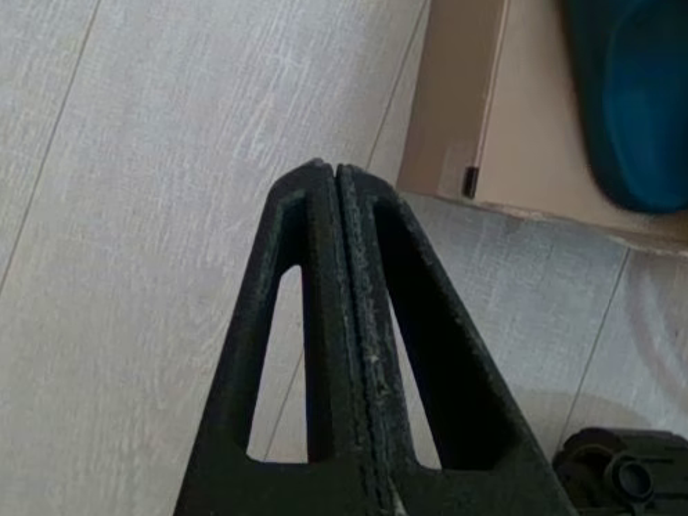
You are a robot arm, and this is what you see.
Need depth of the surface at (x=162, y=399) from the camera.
63.6 centimeters
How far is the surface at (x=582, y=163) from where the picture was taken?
68.5 centimeters
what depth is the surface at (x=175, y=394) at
63.8 centimeters
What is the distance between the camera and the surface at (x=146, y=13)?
60.1 centimeters
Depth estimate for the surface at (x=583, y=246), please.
69.8 centimeters
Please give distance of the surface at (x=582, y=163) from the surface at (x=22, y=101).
40.4 centimeters
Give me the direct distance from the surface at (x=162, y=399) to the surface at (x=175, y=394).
0.9 centimeters
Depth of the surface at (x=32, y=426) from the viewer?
61.5 centimeters
